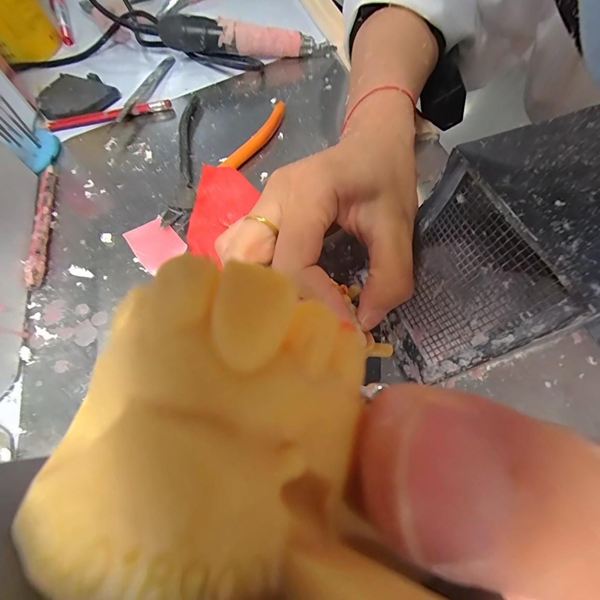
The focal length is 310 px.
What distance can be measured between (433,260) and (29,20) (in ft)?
1.405

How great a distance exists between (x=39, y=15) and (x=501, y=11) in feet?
1.421

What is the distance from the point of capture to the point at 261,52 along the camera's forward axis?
1.016 feet

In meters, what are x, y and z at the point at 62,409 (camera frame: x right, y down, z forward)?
(-0.135, 0.062, 0.176)

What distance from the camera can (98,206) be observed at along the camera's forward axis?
24.1 cm

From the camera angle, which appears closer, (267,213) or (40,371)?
(267,213)

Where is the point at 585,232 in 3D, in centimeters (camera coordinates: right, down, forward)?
(10.2, -2.4, 11.0)

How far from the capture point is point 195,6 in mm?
375

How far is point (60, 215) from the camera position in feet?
0.786

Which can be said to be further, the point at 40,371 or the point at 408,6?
the point at 408,6

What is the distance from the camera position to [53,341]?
0.192 m

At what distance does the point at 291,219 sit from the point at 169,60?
320 millimetres

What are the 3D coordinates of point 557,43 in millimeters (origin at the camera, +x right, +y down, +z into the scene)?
(196, -195, 235)

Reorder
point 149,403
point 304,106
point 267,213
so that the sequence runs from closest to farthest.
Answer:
point 149,403, point 267,213, point 304,106

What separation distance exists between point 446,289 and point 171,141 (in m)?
0.256

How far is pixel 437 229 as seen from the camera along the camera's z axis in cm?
16.4

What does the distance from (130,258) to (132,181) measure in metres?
0.077

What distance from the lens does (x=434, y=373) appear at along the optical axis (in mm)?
166

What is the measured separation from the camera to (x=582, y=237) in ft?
0.357

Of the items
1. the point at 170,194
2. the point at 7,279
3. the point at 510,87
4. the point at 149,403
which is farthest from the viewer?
the point at 510,87

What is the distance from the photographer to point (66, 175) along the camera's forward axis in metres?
0.256

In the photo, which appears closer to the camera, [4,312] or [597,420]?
[597,420]

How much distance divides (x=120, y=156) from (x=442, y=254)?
10.61 inches
